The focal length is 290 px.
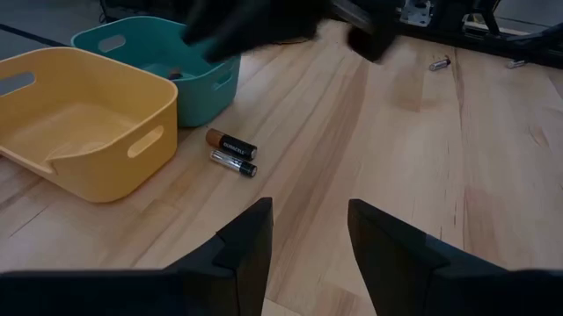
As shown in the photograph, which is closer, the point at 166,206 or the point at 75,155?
the point at 75,155

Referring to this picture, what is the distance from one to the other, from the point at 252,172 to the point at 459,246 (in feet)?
0.562

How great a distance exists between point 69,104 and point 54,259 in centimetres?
16.6

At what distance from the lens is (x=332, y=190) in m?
0.243

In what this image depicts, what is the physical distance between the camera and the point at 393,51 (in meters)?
0.470

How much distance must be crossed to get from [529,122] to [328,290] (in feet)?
1.124

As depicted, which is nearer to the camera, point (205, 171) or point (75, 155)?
point (75, 155)

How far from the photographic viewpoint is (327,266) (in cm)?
19.4

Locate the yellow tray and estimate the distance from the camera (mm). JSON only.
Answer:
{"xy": [79, 132], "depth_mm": 265}

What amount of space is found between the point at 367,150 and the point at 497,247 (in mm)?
130

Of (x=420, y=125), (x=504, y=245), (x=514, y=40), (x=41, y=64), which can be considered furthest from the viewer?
(x=514, y=40)

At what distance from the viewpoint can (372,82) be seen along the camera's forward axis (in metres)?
0.387

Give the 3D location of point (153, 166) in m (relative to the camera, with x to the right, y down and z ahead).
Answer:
(-0.105, 0.005, 0.229)

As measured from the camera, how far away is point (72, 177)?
18.2cm

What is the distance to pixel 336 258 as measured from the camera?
198mm

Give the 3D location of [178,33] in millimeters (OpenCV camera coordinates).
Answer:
(-121, -147, 326)

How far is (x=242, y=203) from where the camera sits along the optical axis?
0.226 metres

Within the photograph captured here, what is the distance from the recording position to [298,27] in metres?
0.190
